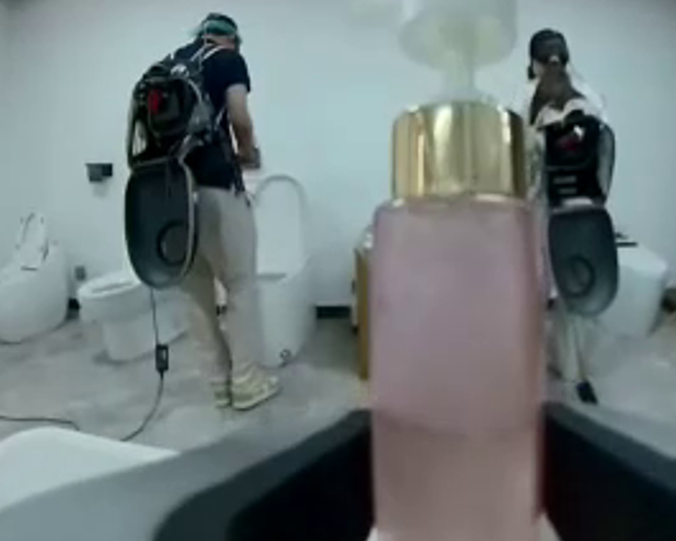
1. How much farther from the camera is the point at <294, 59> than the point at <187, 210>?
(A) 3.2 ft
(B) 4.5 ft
(A)
